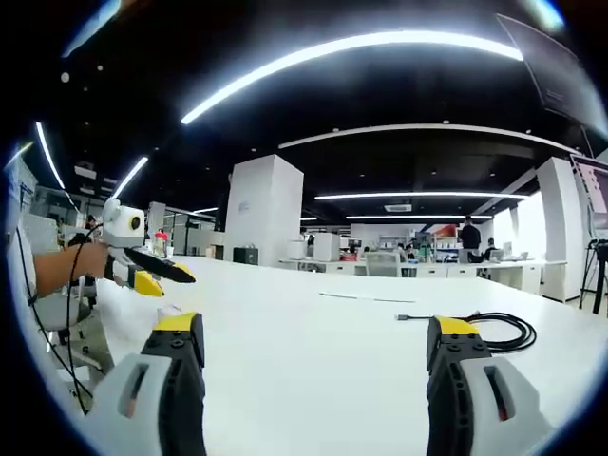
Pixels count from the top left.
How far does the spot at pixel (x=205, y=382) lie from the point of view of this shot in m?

The spot at pixel (x=205, y=382) sits about 0.13 metres away.

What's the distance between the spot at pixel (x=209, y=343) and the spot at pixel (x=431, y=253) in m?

That's roughly 6.03 metres.

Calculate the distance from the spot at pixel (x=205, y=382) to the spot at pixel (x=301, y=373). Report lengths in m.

About 0.10 metres, straight-line.

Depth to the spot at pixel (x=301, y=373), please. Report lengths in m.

Looks like 0.18 metres.

